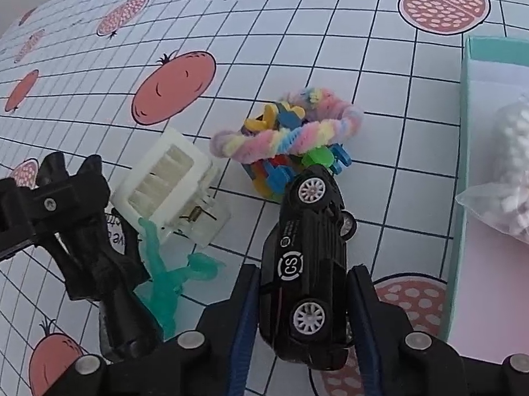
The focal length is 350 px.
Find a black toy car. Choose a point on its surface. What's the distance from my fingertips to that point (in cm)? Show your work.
Where the fingertips would meet: at (303, 280), depth ≈ 12.9 cm
Black toy car: at (304, 252), depth ≈ 10.9 cm
Forward = object depth - fingertip depth = 10.9 - 12.9 = -2.0 cm
Right of the fingertips ≈ 0.0 cm
Down from the fingertips ≈ -1.5 cm
Straight-line distance = sqrt(forward^2 + right^2 + down^2) = sqrt((-2.0)^2 + 0.0^2 + (-1.5)^2) = 2.5 cm
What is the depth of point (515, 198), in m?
0.104
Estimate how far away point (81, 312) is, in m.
0.172
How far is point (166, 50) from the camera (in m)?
0.257
